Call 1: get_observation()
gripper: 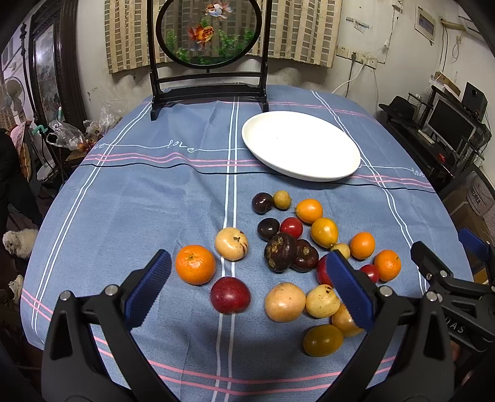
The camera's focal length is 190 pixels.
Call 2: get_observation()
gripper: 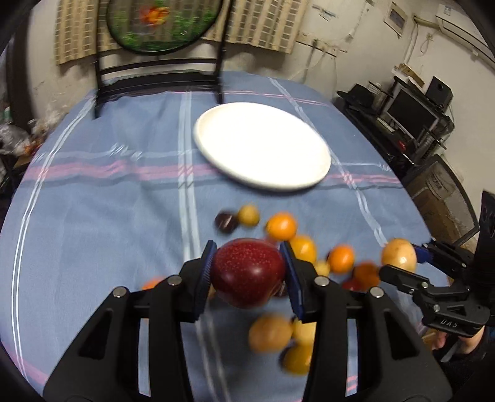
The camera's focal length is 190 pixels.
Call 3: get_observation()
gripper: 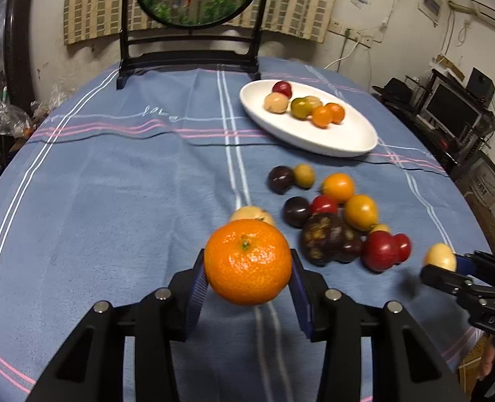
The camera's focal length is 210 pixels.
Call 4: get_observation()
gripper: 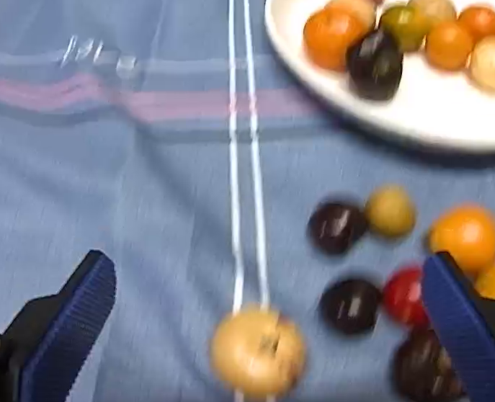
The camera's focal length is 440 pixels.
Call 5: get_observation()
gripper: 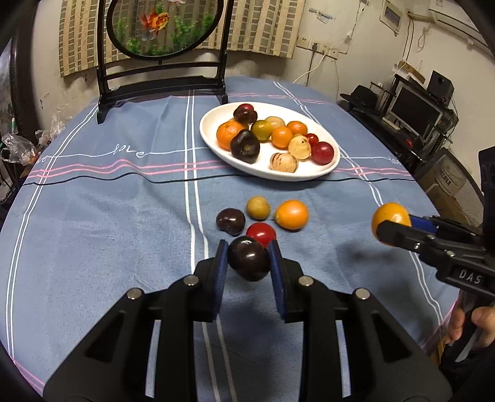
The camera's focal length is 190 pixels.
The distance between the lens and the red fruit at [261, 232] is 188 mm.
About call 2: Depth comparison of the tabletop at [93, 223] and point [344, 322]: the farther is the tabletop at [93, 223].
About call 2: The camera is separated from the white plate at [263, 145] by 355 mm.
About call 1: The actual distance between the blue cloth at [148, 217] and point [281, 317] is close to 225 mm.
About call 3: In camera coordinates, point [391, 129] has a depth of 421 mm.
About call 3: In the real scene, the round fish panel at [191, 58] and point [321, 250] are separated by 532 mm, point to point.
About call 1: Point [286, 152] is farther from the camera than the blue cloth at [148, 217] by 117 mm.
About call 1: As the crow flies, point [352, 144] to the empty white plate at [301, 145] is 121 mm.
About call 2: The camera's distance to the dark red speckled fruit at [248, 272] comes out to 84 mm.
